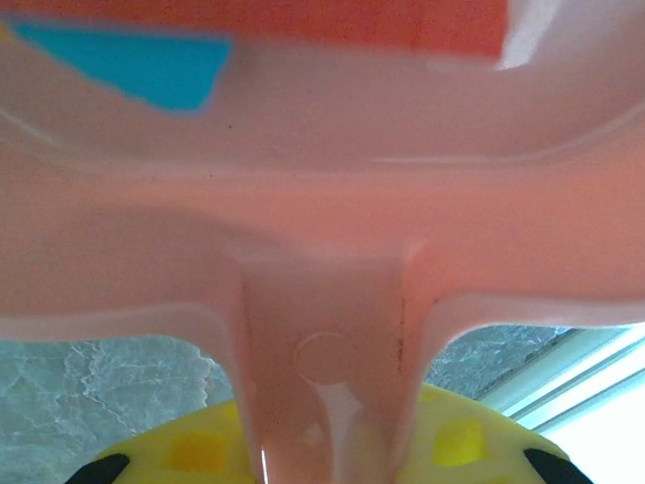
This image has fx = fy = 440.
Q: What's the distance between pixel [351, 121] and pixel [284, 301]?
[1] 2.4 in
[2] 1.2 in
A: 2
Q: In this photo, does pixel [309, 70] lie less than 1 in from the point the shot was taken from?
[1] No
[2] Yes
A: 1
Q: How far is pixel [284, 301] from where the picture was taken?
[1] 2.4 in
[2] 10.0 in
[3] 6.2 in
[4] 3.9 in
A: 1
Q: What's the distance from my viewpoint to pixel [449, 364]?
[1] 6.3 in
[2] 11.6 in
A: 1
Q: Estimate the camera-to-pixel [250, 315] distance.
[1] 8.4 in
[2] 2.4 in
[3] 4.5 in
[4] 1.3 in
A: 2
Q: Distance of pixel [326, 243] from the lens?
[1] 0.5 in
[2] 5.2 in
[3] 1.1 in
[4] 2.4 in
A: 4
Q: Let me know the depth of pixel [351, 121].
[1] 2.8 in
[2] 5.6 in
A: 1
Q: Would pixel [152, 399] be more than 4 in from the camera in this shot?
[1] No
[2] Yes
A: 2
